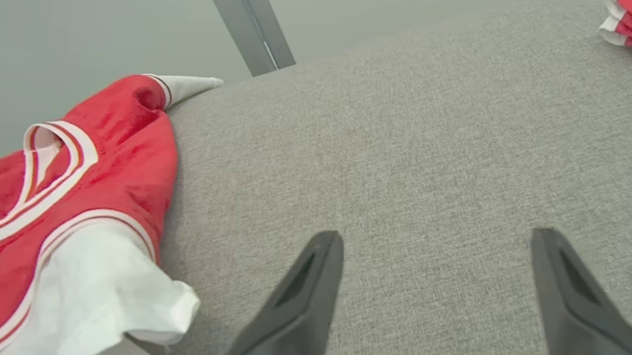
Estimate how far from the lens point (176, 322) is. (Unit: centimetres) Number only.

18.6

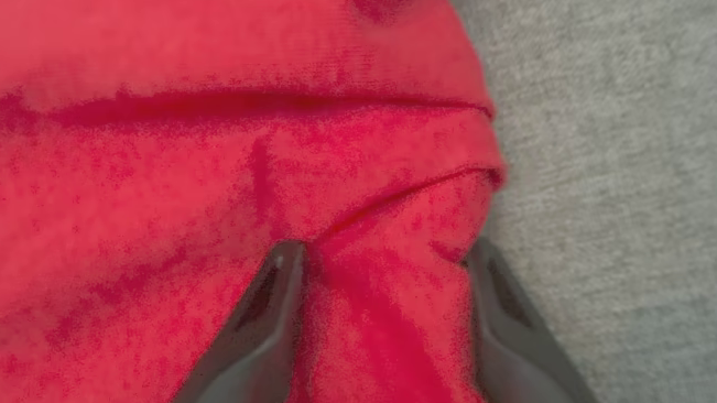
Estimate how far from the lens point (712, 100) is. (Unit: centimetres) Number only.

9.2

